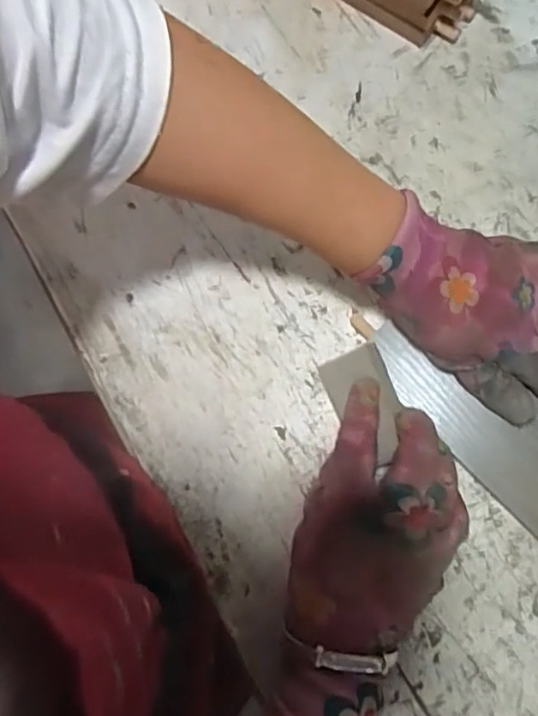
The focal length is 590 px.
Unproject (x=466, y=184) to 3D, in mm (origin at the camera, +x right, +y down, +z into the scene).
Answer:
(139, -122, 379)

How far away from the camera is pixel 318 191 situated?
0.281m

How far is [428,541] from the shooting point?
0.299 meters

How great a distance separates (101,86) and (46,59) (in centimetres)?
1.9

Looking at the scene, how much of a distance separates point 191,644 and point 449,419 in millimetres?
189

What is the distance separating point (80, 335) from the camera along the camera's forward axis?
1.408ft

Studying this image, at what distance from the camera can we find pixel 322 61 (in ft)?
1.359

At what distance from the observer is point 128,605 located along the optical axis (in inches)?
9.66

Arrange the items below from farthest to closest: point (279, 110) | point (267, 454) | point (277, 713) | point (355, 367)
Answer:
point (267, 454)
point (355, 367)
point (277, 713)
point (279, 110)

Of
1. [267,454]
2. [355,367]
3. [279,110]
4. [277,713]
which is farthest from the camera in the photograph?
[267,454]

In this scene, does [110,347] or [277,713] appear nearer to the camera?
[277,713]

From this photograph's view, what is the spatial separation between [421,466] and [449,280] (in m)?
0.103

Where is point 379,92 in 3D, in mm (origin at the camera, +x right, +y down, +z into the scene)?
(82, -195, 404)

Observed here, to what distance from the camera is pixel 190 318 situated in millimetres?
414

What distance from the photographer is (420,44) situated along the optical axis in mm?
399

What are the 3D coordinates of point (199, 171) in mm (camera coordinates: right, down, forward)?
(-28, -82, 257)

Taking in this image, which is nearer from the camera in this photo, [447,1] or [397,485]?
[397,485]

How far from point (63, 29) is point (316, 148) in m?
0.117

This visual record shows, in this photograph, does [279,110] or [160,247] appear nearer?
[279,110]

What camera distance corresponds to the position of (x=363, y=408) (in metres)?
0.320

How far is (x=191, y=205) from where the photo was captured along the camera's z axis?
17.02 inches

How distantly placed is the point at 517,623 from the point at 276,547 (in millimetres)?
152

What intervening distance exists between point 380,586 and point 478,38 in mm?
372
